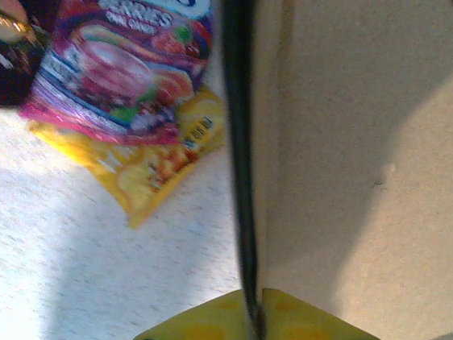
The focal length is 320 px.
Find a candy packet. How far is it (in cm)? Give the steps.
Location: (123, 60)
Edge pixels: (53, 38), (199, 84)
Size in the image = sqrt((199 - 53)^2 + (84 - 38)^2) = 153 px
Real size: about 10.9 cm
Depth = focal length * real size / size in the image = 320 * 10.9 / 153 = 22.8 cm
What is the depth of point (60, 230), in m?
0.307
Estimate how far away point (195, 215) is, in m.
0.292
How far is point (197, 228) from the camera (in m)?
0.293
